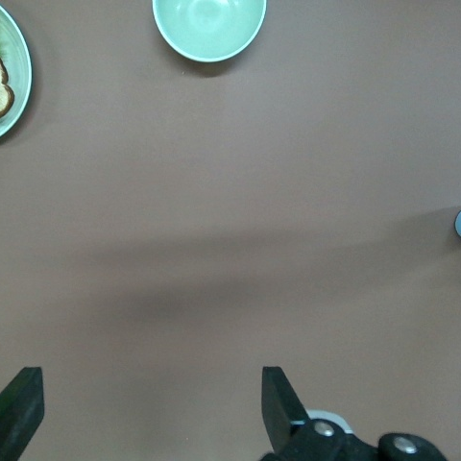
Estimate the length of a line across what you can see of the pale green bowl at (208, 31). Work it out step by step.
Physical size ≈ 12.0 cm
Edges: (159, 31), (257, 31)
Size in pixels = 257 − 159 = 98 px
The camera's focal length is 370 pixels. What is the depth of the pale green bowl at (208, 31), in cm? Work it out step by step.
Distance = focal length × physical size ÷ size in pixels = 370 × 12.0 ÷ 98 = 45.3 cm
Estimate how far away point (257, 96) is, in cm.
51.1
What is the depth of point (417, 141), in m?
0.52
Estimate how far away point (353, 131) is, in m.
0.52
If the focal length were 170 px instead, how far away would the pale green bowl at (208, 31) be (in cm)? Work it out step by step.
Distance = focal length × physical size ÷ size in pixels = 170 × 12.0 ÷ 98 = 20.8 cm
